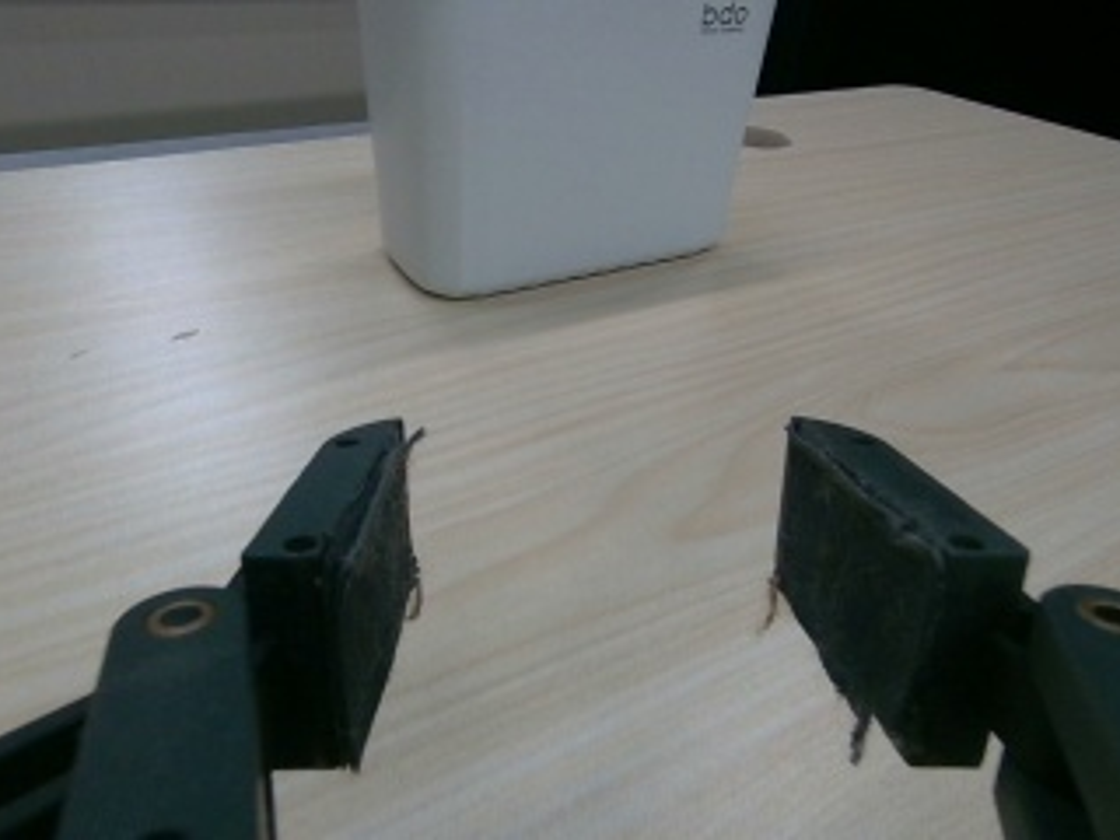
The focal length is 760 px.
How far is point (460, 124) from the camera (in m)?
0.243
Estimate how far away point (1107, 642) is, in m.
0.062
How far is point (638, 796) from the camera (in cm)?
13.7
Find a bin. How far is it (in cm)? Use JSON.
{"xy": [554, 131], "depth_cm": 25.9}
